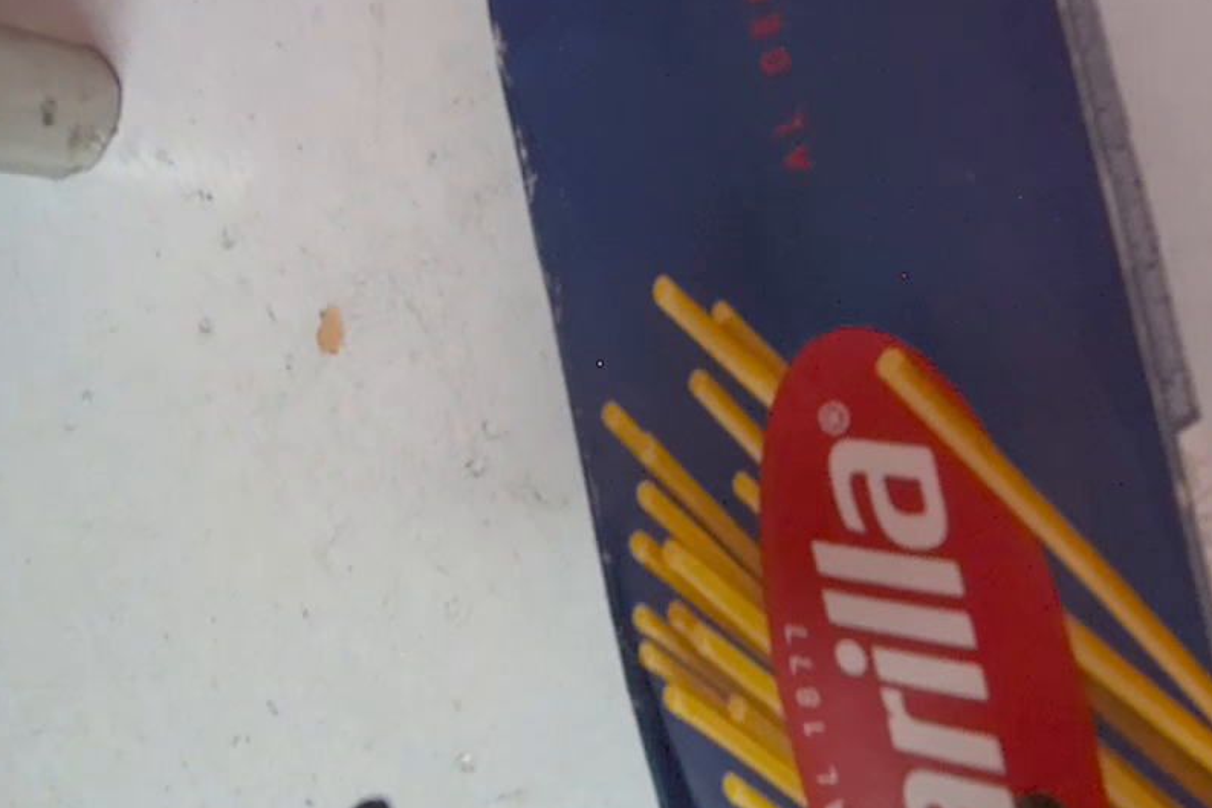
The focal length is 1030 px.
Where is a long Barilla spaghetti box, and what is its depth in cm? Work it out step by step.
Location: (881, 390)
Edges: (582, 433), (1161, 291)
Apparent span = √((1161 − 582)² + (433 − 291)²) = 596 px
Physical span ≈ 7.0 cm
Depth = focal length × physical span / apparent span = 1030 × 7.0 / 596 = 12.1 cm
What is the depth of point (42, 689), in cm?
19.8
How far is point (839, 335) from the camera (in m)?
0.12
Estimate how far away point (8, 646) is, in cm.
20.1
